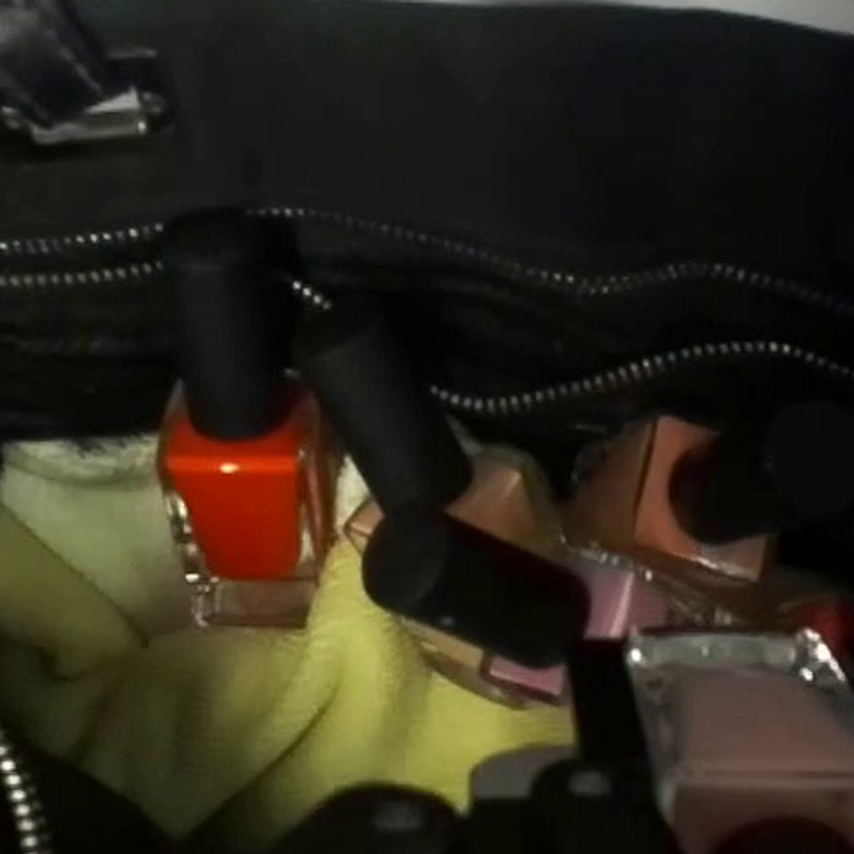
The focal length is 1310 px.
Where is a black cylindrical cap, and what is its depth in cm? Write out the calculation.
Location: (456, 576)
Edge pixels: (453, 635), (498, 539)
Apparent size = √((498 − 453)² + (635 − 539)²) = 106 px
True size ≈ 1.6 cm
Distance from the camera = focal length × true size / apparent size = 1310 × 1.6 / 106 = 19.8 cm
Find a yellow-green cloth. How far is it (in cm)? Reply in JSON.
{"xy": [226, 724], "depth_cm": 24.0}
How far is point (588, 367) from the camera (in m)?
0.221
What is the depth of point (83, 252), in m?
0.209
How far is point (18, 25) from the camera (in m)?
0.170
